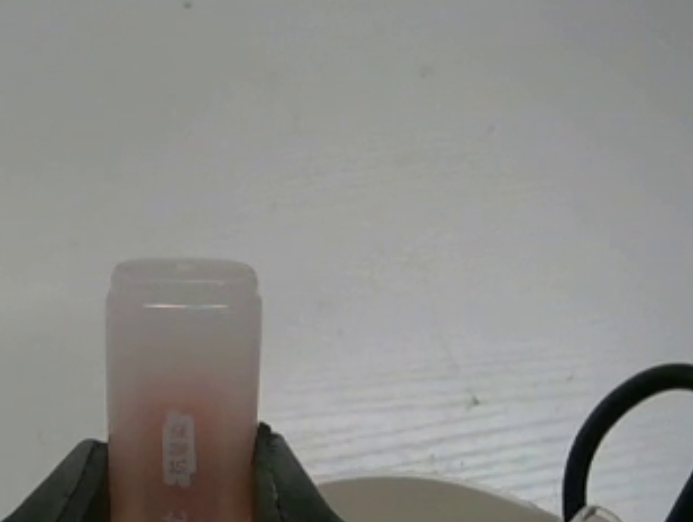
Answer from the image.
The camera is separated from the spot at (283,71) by 41 cm.
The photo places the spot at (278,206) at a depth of 37 cm.
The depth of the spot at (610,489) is 31 cm.
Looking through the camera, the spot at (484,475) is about 31 cm away.
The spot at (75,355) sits 33 cm from the camera.
